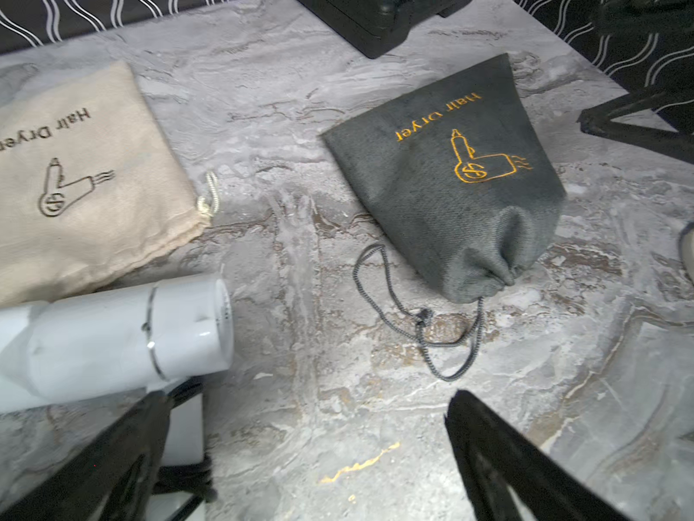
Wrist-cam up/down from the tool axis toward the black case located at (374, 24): up
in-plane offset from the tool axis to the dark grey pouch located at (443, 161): 0.116 meters to the right; 0.035 meters up
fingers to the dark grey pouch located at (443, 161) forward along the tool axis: 0.197 meters
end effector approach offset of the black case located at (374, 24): 0.380 meters
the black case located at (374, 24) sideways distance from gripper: 0.079 meters to the right
